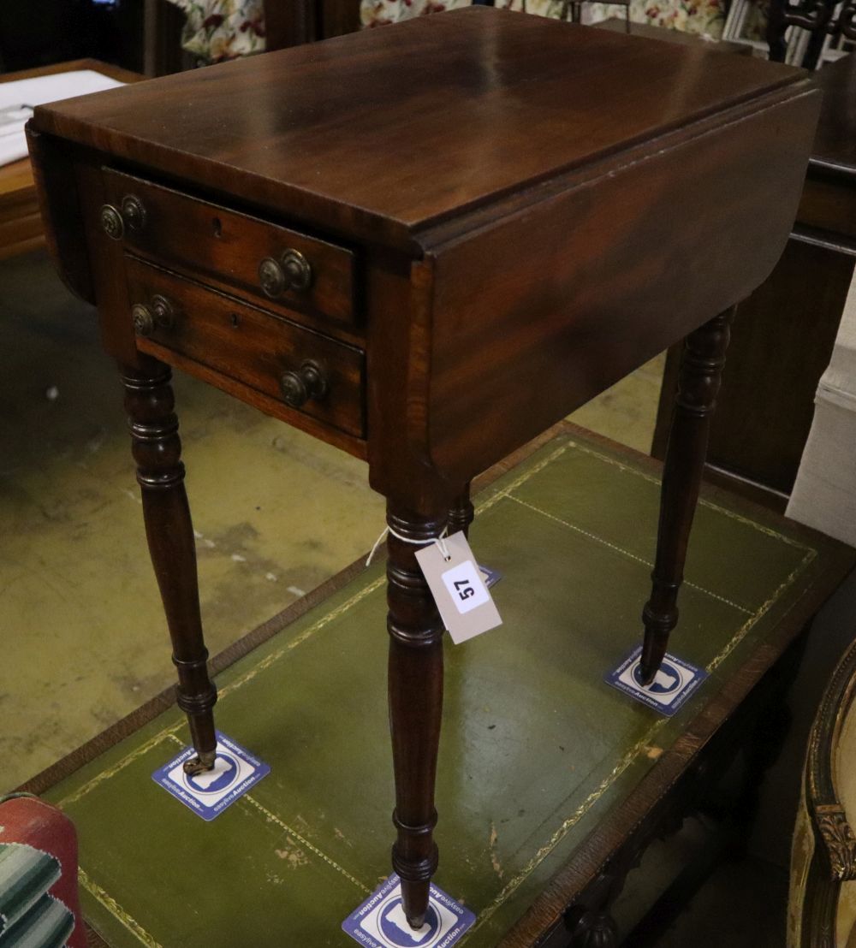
- Need depth of the upper drawer at (x=230, y=248) from the camera. Give it in feet. Just the number.
= 4.5
- I'm wondering whether the turned wooden leg at (x=413, y=707) is less wide than 0.066 ft.
= no
